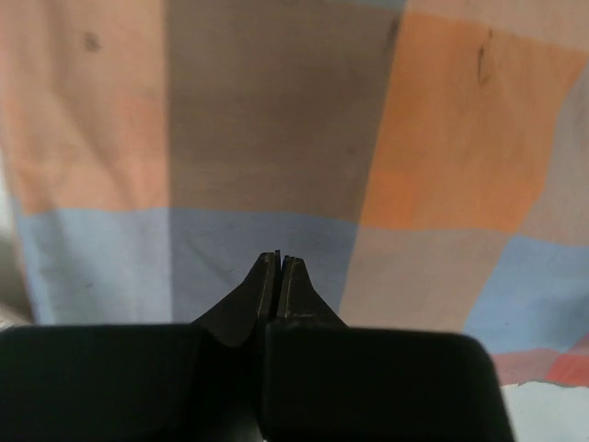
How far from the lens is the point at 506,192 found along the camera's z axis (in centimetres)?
21.8

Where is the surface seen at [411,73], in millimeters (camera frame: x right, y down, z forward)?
(57, -74, 175)

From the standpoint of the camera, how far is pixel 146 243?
0.195m

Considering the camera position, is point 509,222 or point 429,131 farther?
point 509,222

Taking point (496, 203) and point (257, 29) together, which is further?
point (496, 203)

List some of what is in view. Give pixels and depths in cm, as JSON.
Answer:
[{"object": "placemat", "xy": [276, 138], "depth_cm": 17.9}]

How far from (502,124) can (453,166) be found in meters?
0.033

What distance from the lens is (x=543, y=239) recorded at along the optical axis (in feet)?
0.780

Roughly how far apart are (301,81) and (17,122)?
0.128m

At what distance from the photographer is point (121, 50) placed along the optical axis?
0.494ft

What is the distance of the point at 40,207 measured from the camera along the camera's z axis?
0.178 metres

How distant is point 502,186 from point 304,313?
0.599 ft

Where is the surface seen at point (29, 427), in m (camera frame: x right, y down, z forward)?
(-0.021, 0.016, 0.029)

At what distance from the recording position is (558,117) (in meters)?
0.201

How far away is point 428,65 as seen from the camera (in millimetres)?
175

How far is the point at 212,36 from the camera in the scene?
0.503ft

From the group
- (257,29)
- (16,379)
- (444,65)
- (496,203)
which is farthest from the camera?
(496,203)

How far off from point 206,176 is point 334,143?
0.220 feet
